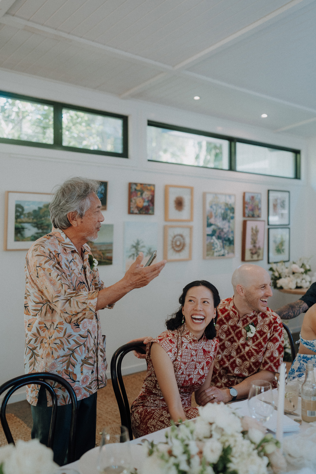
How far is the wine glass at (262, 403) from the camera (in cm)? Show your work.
Edge pixels: (261, 379), (261, 421)
Physical size ≈ 14.5 cm
Size in the image = 421 - 379 = 42 px
Focal length ≈ 380 px
Distance = focal length · physical size / size in the image = 380 · 14.5 / 42 = 131.2 cm
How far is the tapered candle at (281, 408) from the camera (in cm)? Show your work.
Edge pixels: (282, 362), (279, 440)
Physical size ≈ 24.2 cm
Size in the image = √((282 - 279)² + (440 - 362)²) = 78 px
Distance = focal length · physical size / size in the image = 380 · 24.2 / 78 = 117.9 cm
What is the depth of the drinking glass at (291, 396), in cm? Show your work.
Edge pixels: (292, 381), (290, 412)
Physical size ≈ 13.4 cm
Size in the image = √((292 - 290)² + (412 - 381)²) = 31 px
Distance = focal length · physical size / size in the image = 380 · 13.4 / 31 = 164.3 cm
